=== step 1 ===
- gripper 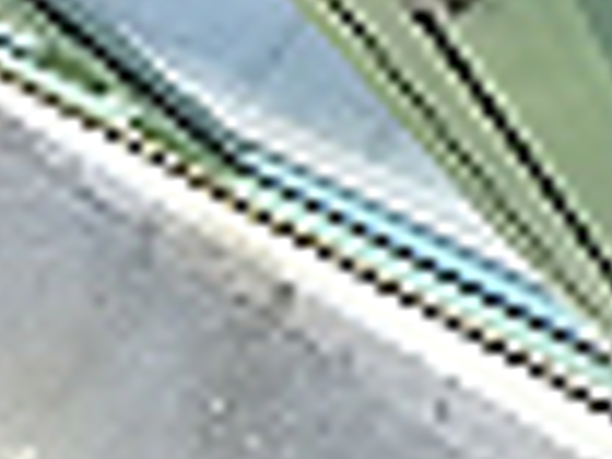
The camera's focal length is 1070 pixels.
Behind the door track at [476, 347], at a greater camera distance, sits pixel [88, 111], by 1.8 ft.
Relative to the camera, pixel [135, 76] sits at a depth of 4.6 ft.
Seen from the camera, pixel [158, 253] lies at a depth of 5.7 ft.
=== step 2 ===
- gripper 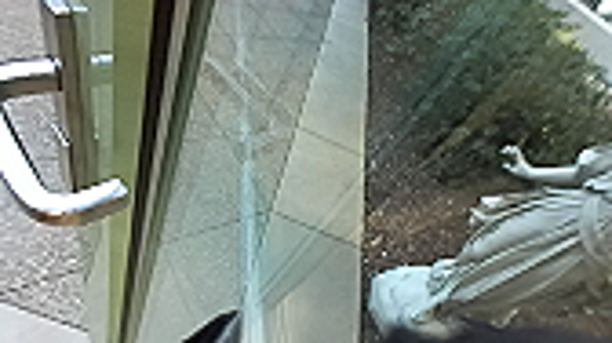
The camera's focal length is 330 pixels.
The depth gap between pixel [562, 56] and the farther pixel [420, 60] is 0.2 ft.
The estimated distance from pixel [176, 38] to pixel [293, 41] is 0.3 ft.
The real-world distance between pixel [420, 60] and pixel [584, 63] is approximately 0.3 ft.
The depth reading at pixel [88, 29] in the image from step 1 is 4.3 ft.
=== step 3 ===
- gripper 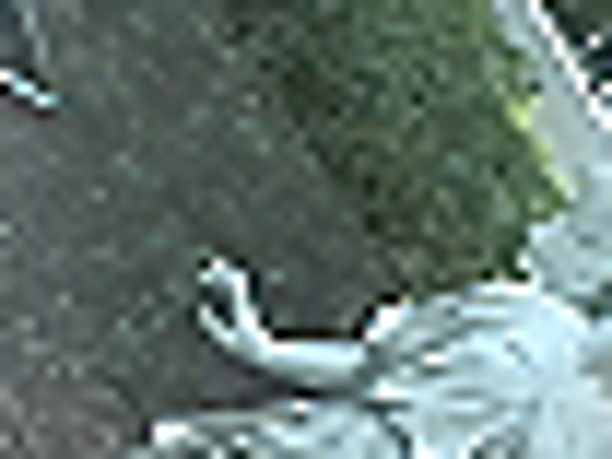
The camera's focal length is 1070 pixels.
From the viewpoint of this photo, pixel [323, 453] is 3.1 ft away.
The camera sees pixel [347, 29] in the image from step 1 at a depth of 1.9 ft.
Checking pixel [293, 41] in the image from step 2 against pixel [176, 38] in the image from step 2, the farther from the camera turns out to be pixel [293, 41] in the image from step 2.
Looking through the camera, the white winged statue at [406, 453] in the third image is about 3.1 ft away.
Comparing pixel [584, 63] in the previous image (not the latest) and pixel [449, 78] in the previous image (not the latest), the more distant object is pixel [449, 78] in the previous image (not the latest).
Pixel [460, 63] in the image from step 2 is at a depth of 0.7 ft.
